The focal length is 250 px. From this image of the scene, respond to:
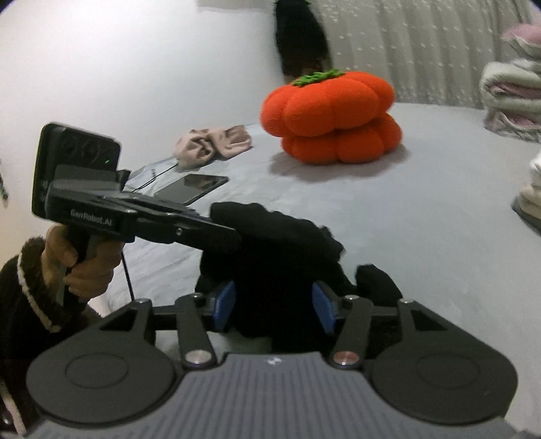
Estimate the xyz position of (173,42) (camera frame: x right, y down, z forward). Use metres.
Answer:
(-0.807, -1.471, 1.520)

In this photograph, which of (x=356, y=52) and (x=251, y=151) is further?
(x=356, y=52)

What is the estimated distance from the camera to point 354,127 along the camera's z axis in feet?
1.86

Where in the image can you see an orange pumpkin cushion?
(330,118)

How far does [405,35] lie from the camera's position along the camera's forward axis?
5.090ft

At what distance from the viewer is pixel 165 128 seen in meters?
1.74

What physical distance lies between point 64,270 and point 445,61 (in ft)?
8.62

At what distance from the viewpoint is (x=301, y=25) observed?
1936mm

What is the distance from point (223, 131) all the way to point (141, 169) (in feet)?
1.65

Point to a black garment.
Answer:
(281, 243)

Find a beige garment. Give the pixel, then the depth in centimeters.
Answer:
(213,147), 95.6 centimeters

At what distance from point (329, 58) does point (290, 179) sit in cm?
234.4

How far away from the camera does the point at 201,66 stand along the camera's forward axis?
1.77m

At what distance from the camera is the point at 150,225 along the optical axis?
0.459 feet

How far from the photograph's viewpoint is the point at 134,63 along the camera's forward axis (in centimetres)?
139.1

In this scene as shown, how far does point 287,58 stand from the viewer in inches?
87.45

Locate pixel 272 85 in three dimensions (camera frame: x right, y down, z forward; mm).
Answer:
(-11, -1466, 2382)

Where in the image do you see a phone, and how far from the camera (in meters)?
(193, 187), 0.746 meters

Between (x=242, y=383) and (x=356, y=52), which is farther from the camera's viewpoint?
(x=356, y=52)

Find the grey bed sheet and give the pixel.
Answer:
(423,209)

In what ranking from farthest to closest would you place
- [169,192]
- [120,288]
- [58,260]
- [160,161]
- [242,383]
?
[160,161]
[169,192]
[120,288]
[58,260]
[242,383]

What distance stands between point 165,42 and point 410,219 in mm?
2118
